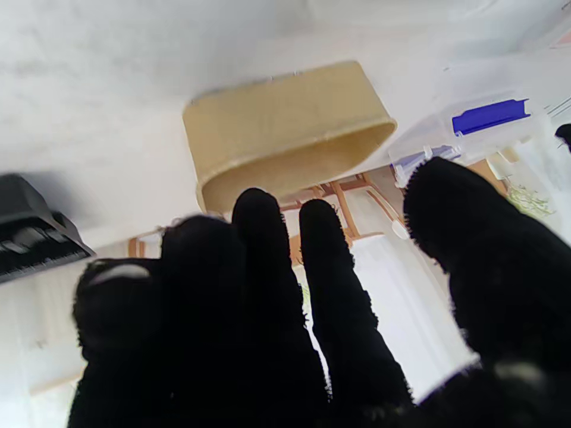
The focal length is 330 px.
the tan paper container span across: 0.143 meters
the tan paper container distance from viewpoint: 0.218 meters
